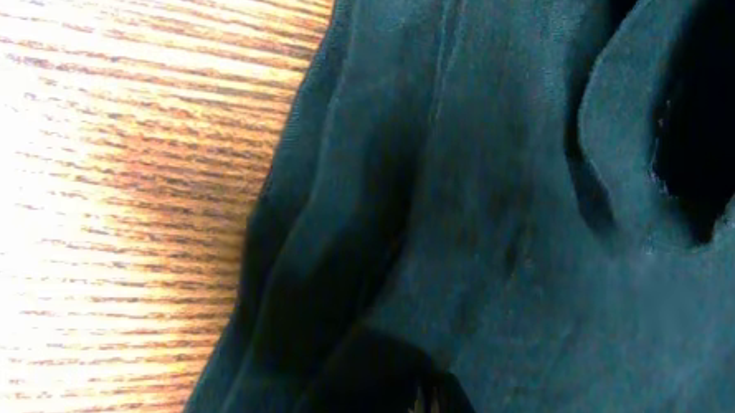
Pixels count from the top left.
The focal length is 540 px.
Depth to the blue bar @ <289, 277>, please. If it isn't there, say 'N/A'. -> N/A
